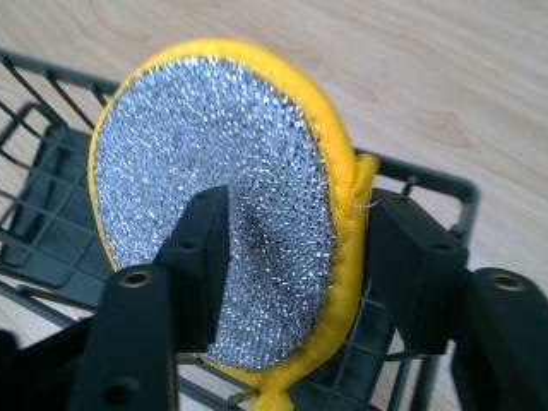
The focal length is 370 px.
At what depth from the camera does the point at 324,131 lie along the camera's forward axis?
0.312 feet

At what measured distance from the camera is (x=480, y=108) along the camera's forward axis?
9.87 inches

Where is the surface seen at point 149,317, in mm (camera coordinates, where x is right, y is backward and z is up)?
(-20, -59, -18)

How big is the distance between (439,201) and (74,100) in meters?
0.277

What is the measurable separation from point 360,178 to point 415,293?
3.4 centimetres

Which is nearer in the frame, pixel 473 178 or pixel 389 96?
pixel 473 178

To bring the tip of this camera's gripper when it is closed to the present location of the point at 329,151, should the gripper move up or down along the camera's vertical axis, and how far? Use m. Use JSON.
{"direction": "up", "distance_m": 0.020}

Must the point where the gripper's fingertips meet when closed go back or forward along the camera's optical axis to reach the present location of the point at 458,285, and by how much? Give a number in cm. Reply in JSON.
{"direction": "back", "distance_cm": 3.9}

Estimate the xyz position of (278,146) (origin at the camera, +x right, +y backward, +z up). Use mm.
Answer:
(1, -100, 16)

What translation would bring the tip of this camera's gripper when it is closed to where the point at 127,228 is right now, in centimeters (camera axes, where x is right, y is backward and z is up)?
(-6.8, -4.1, -0.3)

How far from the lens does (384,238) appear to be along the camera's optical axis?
0.091 meters

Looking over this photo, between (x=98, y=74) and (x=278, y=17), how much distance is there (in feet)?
0.501

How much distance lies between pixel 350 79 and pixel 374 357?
189 millimetres

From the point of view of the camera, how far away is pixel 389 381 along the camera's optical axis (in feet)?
0.621

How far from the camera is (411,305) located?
77 millimetres

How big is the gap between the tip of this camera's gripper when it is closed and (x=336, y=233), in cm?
1.7

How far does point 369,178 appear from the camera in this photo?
0.099m

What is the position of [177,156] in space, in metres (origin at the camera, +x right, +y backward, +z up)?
(-0.033, -0.125, 0.016)

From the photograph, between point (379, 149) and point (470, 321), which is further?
point (379, 149)

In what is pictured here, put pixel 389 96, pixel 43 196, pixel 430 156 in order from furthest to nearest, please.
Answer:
1. pixel 389 96
2. pixel 430 156
3. pixel 43 196

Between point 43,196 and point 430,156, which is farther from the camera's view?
point 430,156

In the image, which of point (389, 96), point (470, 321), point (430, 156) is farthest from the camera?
point (389, 96)

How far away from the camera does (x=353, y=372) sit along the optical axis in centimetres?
17.4

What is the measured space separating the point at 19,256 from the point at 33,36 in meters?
0.218

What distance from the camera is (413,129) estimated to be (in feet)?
0.817

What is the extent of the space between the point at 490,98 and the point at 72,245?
0.283 meters

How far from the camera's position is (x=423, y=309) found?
75 millimetres
